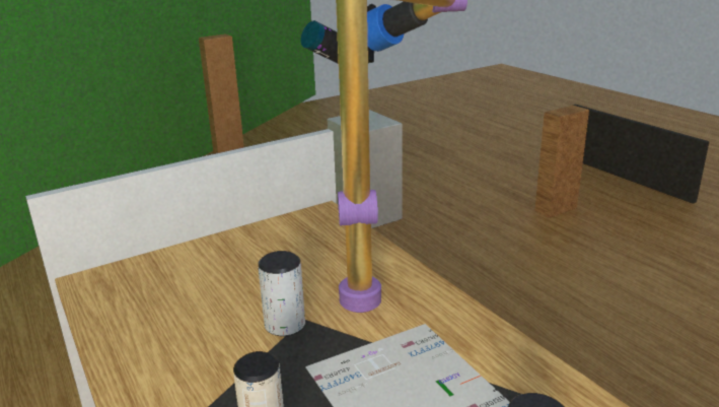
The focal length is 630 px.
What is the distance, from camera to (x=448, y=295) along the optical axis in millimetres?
1086

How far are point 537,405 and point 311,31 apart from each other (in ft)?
3.076

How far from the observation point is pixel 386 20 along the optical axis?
1.253 metres

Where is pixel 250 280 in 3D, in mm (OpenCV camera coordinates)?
(-198, 141, 1147)

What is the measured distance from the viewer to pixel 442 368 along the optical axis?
36.05 inches

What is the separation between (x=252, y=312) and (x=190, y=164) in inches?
13.81

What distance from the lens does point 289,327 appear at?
984 millimetres

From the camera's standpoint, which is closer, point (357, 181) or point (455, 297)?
point (357, 181)

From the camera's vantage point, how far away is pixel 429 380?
895 mm

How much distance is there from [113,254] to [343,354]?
0.543m

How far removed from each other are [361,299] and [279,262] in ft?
0.524

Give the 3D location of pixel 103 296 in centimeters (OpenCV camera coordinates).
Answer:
(-45.4, 16.6, 111.0)

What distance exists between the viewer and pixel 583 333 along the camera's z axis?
2.511 meters

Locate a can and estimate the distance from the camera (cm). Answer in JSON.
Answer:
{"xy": [282, 292], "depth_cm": 95.5}

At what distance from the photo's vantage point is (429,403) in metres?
0.853

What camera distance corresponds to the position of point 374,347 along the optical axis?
963mm
